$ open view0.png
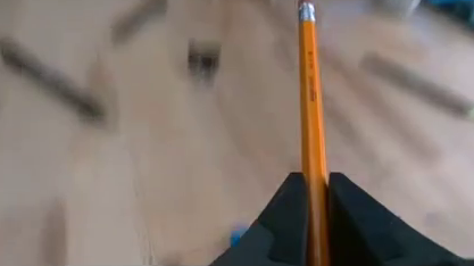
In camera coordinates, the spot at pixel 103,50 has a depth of 15 inches.
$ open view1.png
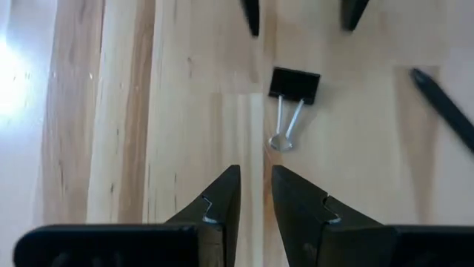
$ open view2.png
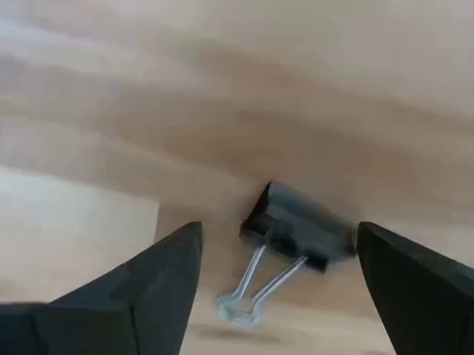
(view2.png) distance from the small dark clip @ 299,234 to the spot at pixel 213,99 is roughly 2 inches
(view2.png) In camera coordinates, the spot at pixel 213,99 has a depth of 4 inches.
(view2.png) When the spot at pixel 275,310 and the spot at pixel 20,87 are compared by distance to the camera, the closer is the spot at pixel 20,87.
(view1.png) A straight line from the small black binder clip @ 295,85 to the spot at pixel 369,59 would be 2 inches long.
